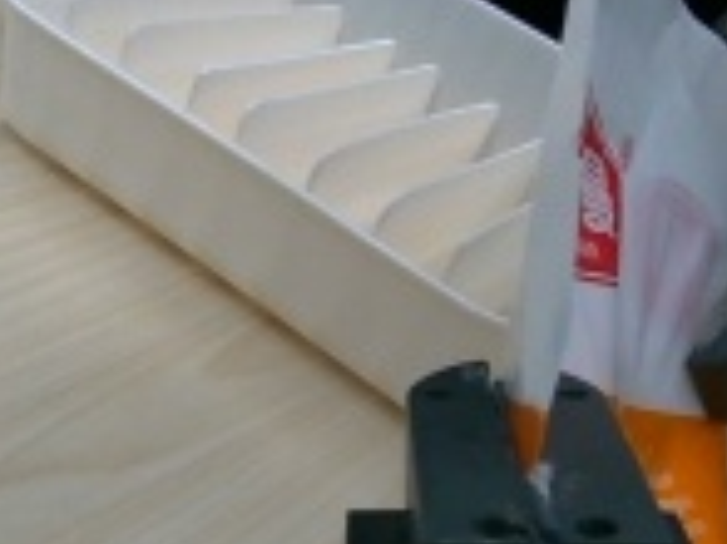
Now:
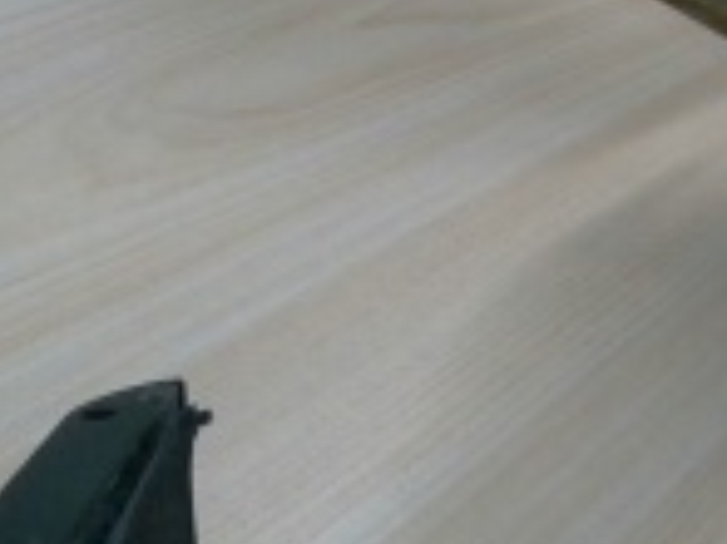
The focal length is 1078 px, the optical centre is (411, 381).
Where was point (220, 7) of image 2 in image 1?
out of view
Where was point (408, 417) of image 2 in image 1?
out of view
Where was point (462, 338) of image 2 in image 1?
out of view
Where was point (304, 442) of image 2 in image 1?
out of view
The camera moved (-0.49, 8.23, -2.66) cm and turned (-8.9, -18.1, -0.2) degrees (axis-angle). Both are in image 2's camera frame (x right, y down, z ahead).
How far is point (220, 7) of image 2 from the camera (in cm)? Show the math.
In image 1: out of view, so can't triangulate
Depth by eye ≈ 29.2 cm
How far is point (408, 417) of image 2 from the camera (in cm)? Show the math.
In image 1: out of view, so can't triangulate
Depth by eye ≈ 20.7 cm
